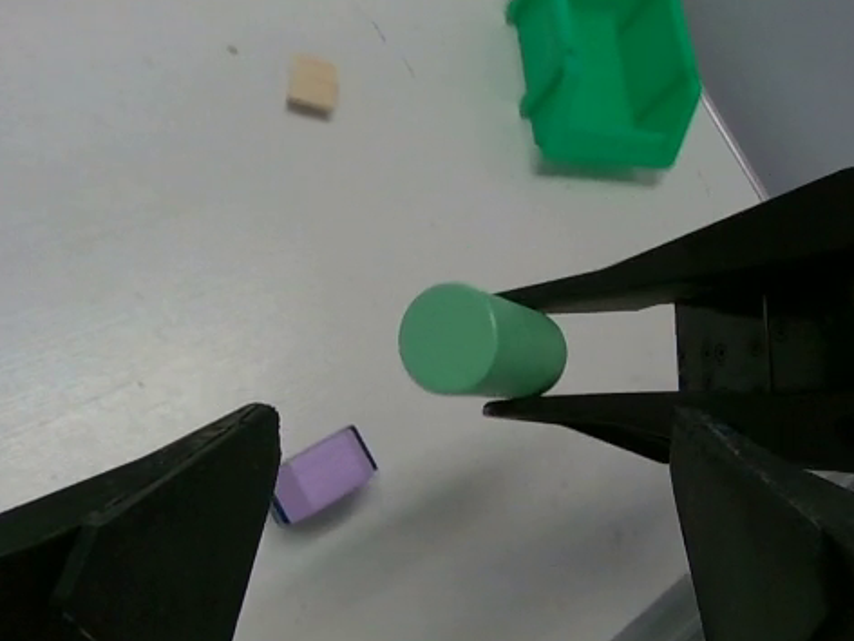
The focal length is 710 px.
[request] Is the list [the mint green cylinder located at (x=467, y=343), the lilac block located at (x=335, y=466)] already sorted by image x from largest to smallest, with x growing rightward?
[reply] yes
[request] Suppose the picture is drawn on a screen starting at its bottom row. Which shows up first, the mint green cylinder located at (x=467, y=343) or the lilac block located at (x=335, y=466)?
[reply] the lilac block
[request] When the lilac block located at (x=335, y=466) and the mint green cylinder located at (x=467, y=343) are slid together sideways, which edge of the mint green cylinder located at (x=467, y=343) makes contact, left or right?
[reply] left
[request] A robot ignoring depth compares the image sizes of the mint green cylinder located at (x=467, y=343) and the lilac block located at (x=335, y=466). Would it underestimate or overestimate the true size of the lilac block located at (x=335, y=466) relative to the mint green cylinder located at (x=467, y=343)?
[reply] underestimate
